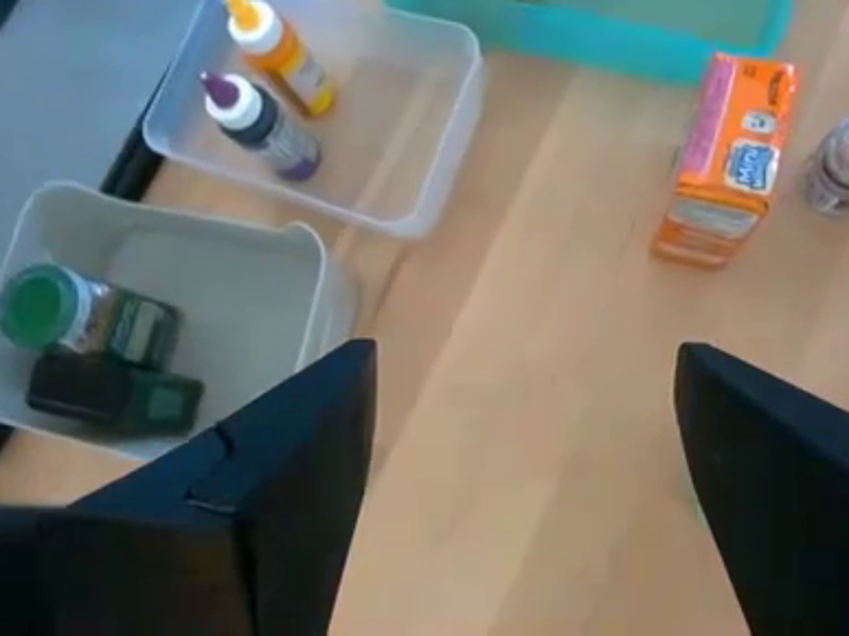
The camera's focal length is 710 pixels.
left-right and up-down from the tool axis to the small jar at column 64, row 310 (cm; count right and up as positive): -21, -10
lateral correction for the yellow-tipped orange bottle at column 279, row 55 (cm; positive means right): -12
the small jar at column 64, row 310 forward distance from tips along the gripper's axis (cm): 23
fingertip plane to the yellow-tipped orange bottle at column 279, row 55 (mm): 330
